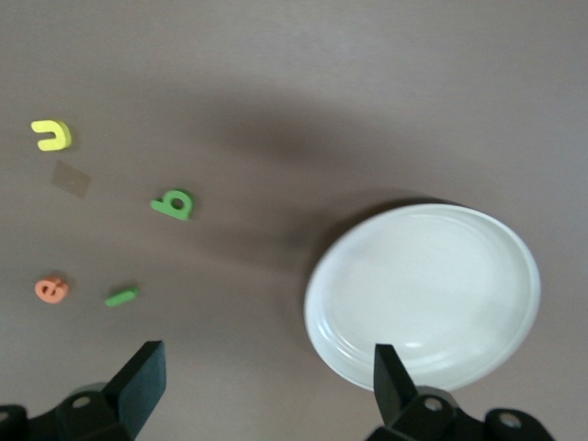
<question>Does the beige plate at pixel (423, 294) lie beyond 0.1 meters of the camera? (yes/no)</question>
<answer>yes</answer>
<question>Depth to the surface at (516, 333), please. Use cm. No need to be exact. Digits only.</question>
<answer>32</answer>
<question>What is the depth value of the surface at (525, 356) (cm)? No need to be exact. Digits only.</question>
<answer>36</answer>
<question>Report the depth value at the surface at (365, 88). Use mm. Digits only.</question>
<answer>267</answer>
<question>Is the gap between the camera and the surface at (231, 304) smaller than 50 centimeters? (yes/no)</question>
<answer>yes</answer>
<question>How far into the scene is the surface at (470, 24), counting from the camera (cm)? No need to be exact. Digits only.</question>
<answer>25</answer>
